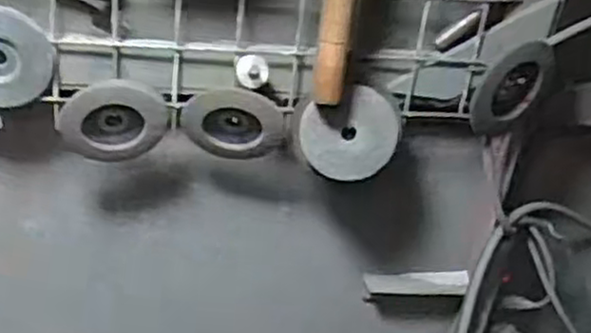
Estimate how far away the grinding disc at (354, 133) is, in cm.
69.8
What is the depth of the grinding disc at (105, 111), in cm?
68.6
